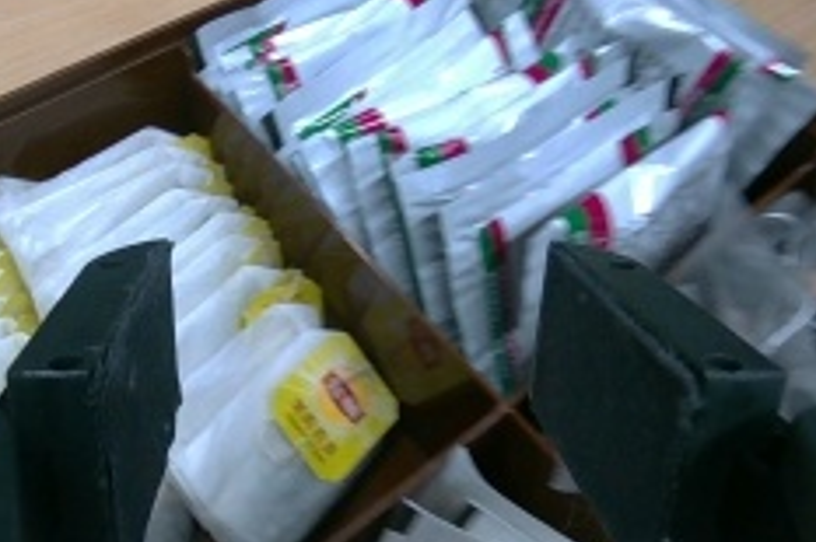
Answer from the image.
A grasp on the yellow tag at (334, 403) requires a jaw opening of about 2.8 cm.
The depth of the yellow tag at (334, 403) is 18.9 cm.
